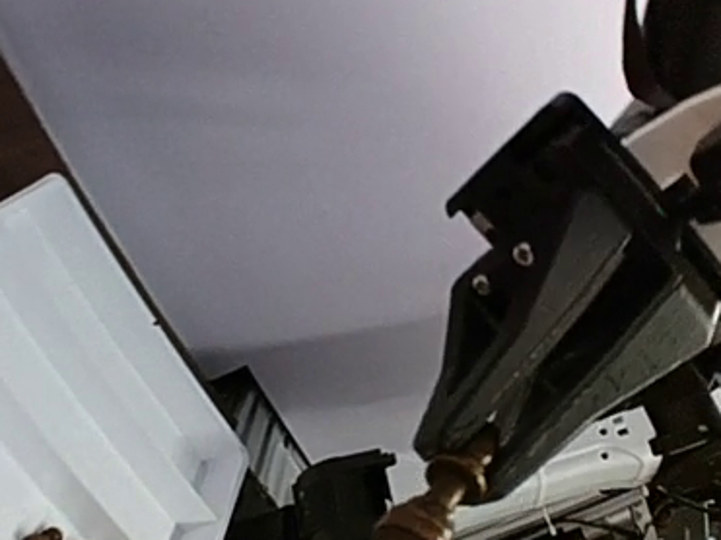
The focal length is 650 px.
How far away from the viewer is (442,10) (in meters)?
0.537

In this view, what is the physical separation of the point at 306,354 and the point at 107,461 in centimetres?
27.9

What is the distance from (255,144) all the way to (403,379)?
276 mm

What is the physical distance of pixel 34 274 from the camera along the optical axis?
0.413 meters

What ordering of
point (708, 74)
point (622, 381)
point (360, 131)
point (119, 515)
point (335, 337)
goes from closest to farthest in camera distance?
point (622, 381) < point (708, 74) < point (119, 515) < point (360, 131) < point (335, 337)

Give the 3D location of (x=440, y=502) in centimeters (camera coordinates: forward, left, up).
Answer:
(13.3, -1.7, -4.9)

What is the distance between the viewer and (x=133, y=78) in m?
0.562

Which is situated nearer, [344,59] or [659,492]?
[659,492]

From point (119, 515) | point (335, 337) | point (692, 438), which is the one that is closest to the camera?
point (119, 515)

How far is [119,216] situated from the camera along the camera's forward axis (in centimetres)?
60.7

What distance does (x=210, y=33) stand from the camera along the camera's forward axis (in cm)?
54.8

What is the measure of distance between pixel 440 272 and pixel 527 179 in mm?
431

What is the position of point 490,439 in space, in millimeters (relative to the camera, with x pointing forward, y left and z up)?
(149, -31, -40)

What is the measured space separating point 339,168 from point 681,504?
403 millimetres

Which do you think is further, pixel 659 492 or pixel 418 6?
pixel 418 6

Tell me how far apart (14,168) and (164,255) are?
0.652 ft

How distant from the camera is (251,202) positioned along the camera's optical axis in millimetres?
601

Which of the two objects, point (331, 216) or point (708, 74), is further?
point (331, 216)

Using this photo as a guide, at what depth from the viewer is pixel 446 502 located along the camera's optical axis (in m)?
0.135

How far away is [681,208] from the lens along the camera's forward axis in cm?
17.5

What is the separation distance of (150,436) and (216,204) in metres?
0.234

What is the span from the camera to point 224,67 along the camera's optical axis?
55.8cm

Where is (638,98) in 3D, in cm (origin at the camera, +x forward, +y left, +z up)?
(23.1, -10.7, 6.6)
